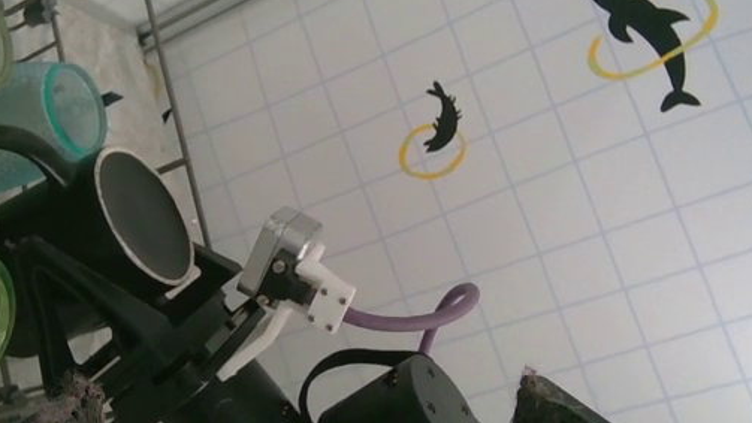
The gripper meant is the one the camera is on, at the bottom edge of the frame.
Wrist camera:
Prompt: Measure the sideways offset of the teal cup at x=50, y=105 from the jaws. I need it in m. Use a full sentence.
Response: Relative to the jaws, the side-to-side position of the teal cup at x=50, y=105 is 0.134 metres left.

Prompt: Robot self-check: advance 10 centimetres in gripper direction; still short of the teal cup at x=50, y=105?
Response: Yes

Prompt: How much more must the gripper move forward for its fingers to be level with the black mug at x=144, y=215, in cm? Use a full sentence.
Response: Along the gripper's pointing direction, the black mug at x=144, y=215 lies ahead of the fingertips by 18.6 centimetres.

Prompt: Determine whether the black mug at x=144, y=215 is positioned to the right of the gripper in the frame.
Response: No

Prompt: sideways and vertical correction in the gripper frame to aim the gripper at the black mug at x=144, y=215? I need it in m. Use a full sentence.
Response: It's 0.080 metres left and 0.063 metres down in the gripper's frame.

